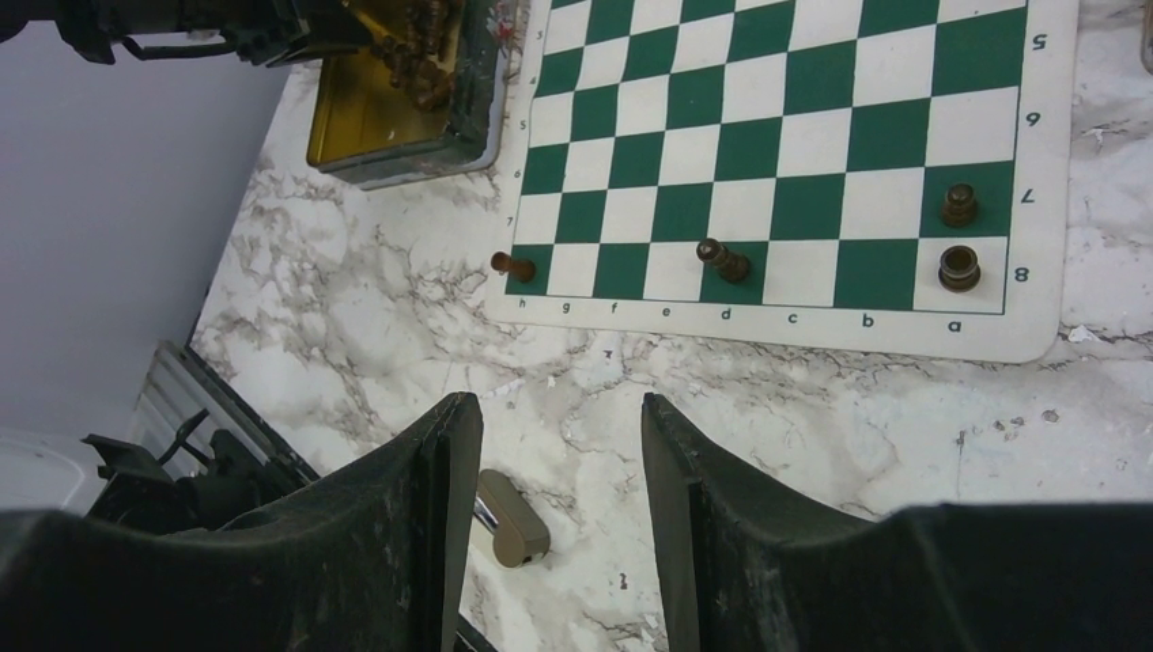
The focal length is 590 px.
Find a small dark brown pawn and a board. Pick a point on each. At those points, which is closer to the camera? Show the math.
Small dark brown pawn: at (518, 268), depth ≈ 40.7 cm
Board: at (770, 125), depth ≈ 34.1 cm
Comparison: 34.1 < 40.7
Answer: board
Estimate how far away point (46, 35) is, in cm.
53.6
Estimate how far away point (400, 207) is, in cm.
51.0
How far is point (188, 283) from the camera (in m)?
0.706
